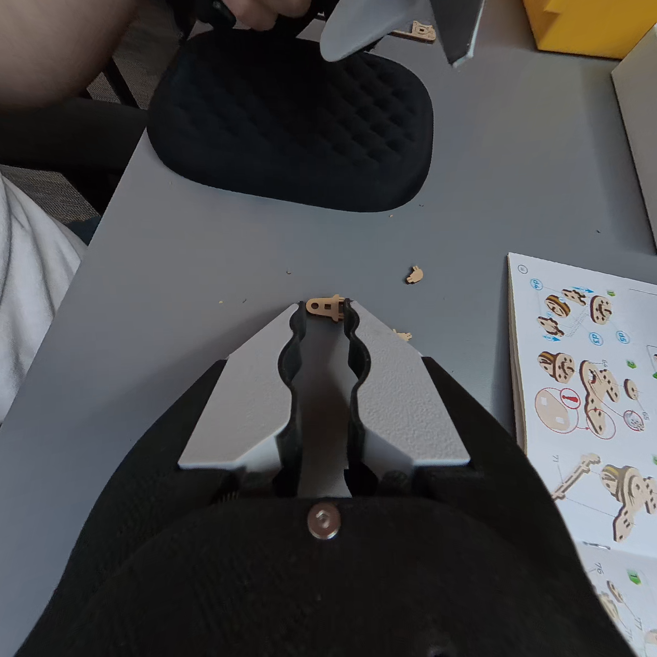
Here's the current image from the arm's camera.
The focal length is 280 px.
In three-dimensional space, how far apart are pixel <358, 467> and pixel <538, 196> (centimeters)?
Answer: That's roughly 21.6 centimeters.
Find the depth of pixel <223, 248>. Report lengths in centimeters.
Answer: About 16.4 centimeters.
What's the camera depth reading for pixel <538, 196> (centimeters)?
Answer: Somewhere near 19.4 centimeters.
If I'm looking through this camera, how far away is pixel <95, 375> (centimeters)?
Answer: It's 13.8 centimeters away.
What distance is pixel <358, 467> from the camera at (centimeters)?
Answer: It's roughly 13.3 centimeters from the lens.
